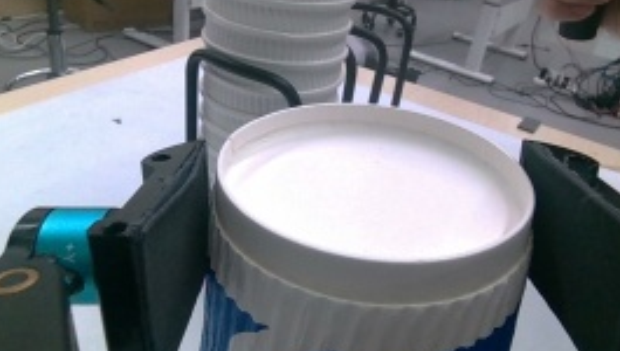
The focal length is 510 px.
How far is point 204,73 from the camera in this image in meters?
0.265

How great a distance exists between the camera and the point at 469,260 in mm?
76

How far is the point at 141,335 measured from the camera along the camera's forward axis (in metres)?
0.076

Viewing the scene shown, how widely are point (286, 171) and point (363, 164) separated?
0.051 ft

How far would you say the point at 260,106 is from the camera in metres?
0.255

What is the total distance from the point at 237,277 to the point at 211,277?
11 millimetres

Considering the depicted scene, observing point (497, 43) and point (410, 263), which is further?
point (497, 43)

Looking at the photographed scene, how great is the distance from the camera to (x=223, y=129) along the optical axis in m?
0.271

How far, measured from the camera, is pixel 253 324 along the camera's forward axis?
84 mm

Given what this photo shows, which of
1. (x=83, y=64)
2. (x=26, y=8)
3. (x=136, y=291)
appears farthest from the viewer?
(x=26, y=8)

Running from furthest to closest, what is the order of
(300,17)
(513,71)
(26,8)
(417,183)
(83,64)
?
(513,71), (26,8), (83,64), (300,17), (417,183)

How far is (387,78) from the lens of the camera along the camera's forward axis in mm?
681

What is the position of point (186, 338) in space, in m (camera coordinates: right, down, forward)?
(-0.063, 0.083, 0.262)

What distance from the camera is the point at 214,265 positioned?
0.302 feet

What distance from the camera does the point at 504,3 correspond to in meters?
2.679

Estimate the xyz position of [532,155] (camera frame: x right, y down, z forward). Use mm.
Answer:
(44, -4, 101)

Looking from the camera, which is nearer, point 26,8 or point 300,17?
point 300,17

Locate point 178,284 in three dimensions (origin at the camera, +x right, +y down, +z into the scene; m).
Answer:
(-0.022, 0.018, 0.085)

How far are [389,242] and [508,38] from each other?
3.581 m

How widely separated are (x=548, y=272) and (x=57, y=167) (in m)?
0.365

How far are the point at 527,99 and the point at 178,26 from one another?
1788 millimetres

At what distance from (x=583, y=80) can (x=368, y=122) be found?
3.074 metres

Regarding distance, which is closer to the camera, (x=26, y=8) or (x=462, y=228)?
(x=462, y=228)
